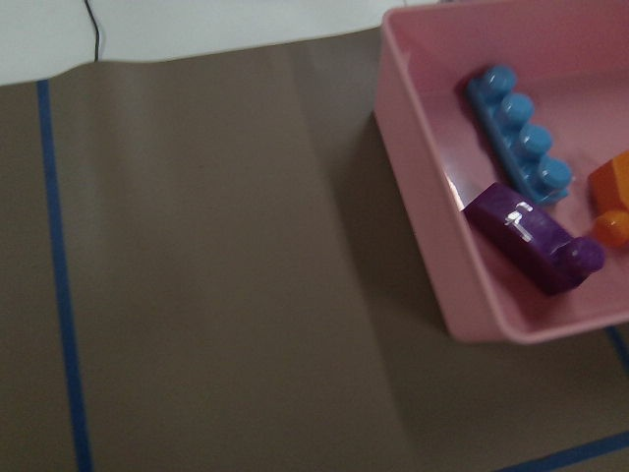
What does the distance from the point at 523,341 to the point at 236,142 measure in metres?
0.265

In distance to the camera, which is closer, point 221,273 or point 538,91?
point 221,273

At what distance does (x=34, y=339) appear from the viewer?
0.330 metres

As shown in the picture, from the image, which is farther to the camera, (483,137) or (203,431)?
(483,137)

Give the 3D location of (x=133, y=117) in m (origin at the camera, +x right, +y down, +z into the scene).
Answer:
(-0.156, -0.104, 0.391)

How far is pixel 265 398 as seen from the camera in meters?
0.324

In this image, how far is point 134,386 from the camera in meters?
0.323

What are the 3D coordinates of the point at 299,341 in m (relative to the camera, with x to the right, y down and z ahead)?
(-0.012, 0.076, 0.338)

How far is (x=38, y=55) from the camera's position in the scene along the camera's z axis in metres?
0.414

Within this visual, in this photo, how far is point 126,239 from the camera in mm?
356

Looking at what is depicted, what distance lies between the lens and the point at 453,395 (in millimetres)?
331

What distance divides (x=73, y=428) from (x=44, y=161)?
0.210 metres

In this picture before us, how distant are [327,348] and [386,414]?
6.2cm

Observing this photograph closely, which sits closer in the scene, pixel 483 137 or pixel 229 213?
pixel 229 213

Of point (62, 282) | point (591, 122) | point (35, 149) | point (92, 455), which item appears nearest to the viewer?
point (92, 455)

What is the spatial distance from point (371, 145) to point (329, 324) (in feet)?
0.518

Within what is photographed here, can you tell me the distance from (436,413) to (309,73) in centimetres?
30.2

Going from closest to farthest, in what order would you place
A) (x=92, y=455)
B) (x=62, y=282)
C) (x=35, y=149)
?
(x=92, y=455), (x=62, y=282), (x=35, y=149)

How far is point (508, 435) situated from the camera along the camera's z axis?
1.061ft

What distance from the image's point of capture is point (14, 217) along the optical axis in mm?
358

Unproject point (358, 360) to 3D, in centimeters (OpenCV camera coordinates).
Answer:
(3.2, 8.9, 33.5)

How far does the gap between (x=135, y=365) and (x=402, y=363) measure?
19.3 centimetres

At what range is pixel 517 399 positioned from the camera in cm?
33.1
